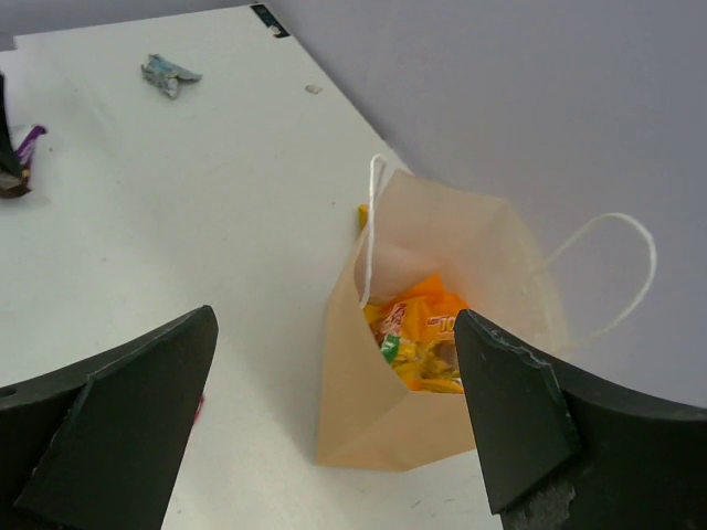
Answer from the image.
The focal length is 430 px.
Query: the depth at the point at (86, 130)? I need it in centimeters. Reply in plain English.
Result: In this image, the depth of the point at (86, 130) is roughly 63.7 cm.
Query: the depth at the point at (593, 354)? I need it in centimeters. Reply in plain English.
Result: In this image, the depth of the point at (593, 354) is roughly 62.4 cm.
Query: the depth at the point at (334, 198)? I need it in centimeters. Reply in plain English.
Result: In this image, the depth of the point at (334, 198) is roughly 69.3 cm.
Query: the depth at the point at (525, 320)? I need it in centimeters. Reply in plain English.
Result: In this image, the depth of the point at (525, 320) is roughly 38.6 cm.
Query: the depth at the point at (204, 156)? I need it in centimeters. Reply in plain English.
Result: In this image, the depth of the point at (204, 156) is roughly 66.9 cm.
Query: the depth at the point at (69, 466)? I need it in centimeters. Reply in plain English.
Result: In this image, the depth of the point at (69, 466) is roughly 7.3 cm.
